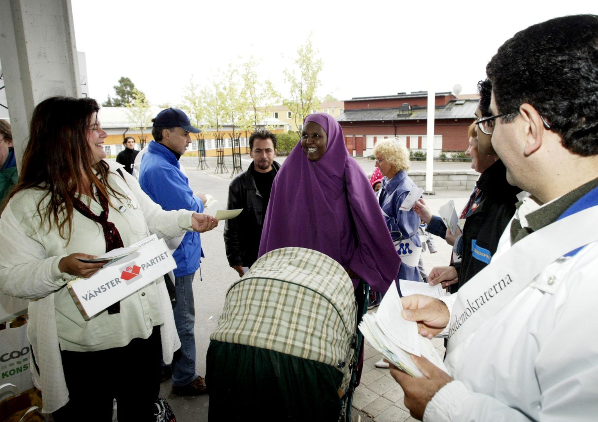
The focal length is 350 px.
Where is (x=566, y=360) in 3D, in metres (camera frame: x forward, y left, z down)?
(0.79, -0.60, 0.33)

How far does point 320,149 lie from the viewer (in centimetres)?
299

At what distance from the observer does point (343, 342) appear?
173cm

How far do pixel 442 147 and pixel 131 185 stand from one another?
1122 inches

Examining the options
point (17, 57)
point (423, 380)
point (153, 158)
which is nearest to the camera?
point (423, 380)

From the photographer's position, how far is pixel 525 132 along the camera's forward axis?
1027 mm

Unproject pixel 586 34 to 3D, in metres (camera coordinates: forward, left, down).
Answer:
(0.90, -0.73, -0.45)

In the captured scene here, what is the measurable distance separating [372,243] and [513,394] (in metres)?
1.95

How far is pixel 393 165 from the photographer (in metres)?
4.03

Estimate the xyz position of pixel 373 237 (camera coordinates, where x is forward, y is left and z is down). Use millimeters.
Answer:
(2855, -605, 213)

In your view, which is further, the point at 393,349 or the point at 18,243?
the point at 18,243

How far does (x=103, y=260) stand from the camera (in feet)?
5.39

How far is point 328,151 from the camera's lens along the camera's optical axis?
299 centimetres

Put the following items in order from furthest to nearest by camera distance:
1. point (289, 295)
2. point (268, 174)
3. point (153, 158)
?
point (268, 174) > point (153, 158) > point (289, 295)

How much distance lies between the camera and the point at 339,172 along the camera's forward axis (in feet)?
9.75

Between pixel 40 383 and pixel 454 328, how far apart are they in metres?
2.13

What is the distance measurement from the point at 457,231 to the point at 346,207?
0.87 metres

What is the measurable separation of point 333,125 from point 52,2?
7.32 ft

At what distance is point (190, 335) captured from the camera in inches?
122

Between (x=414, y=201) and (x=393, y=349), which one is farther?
(x=414, y=201)

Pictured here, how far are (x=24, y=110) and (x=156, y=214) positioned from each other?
1.22 metres

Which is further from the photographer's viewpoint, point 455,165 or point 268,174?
point 455,165

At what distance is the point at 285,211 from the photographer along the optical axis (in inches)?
119
